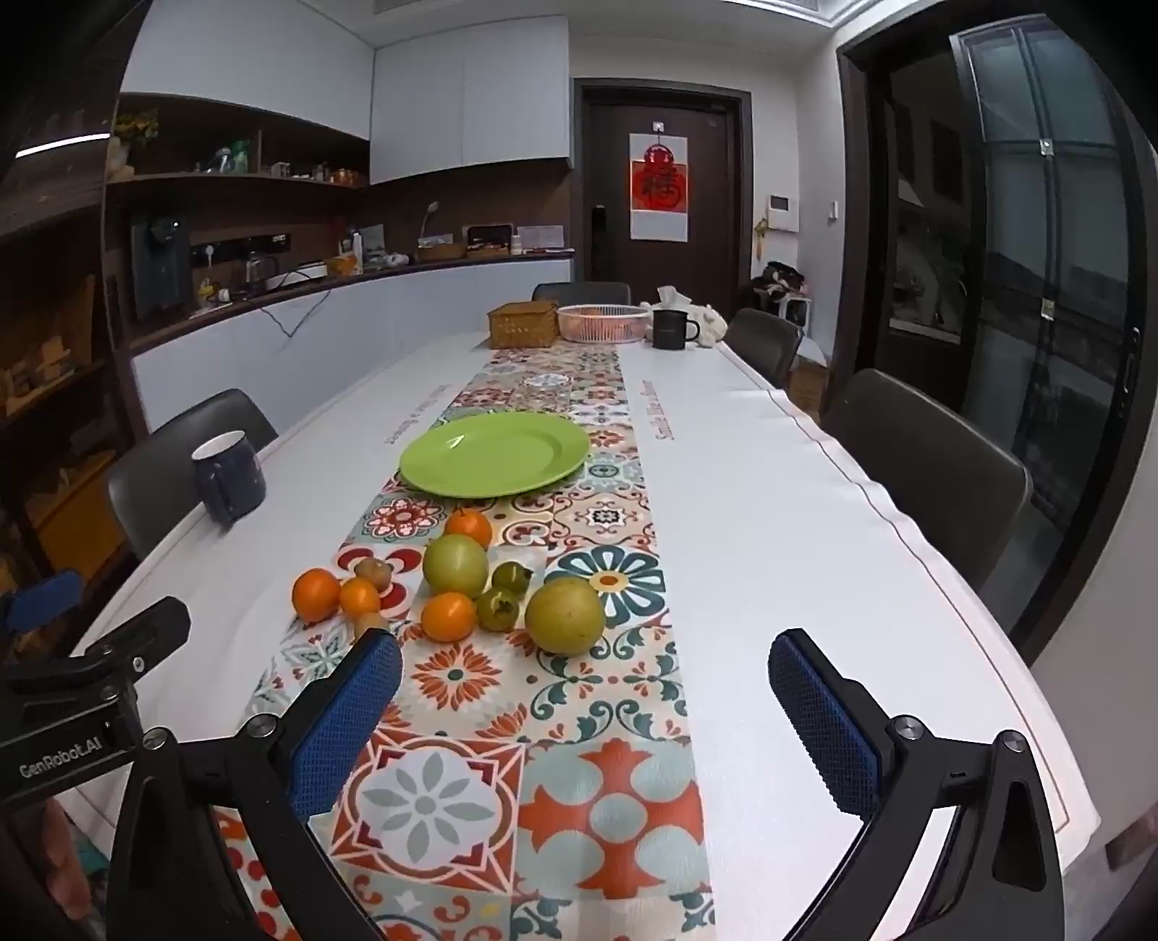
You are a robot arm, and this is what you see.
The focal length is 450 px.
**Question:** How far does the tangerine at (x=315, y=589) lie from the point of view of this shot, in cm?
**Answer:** 27.7

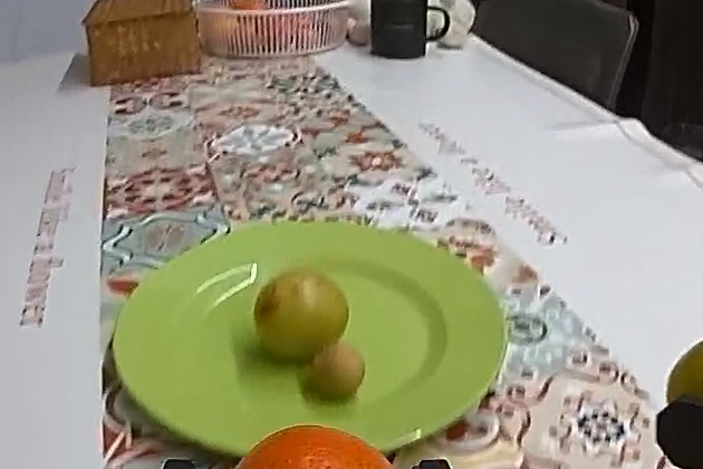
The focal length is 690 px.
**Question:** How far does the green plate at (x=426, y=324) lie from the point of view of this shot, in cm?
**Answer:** 39.8

